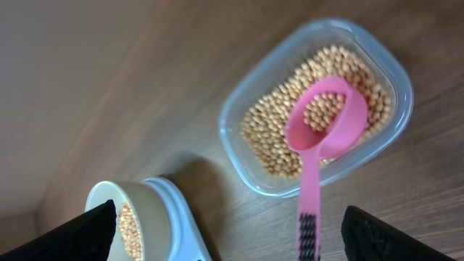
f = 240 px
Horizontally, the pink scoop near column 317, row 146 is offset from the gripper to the right.
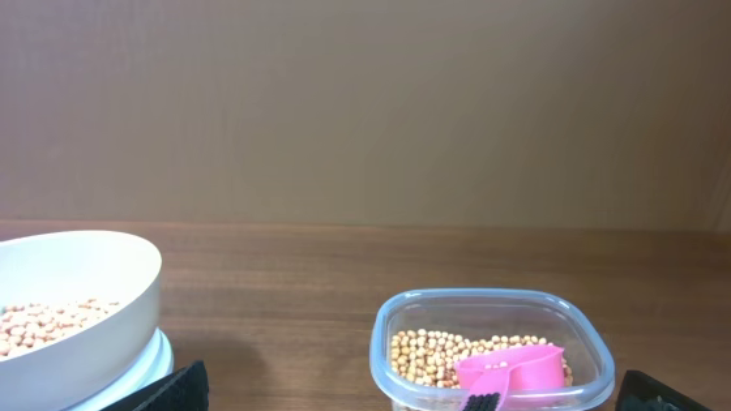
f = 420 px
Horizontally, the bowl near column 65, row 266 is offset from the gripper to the left.
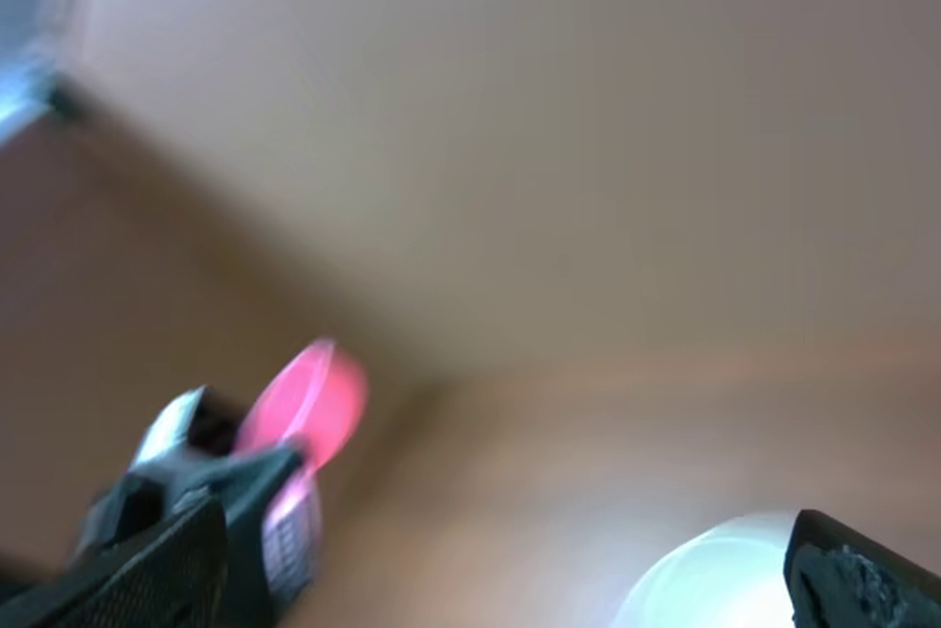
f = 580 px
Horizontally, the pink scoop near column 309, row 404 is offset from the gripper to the left.
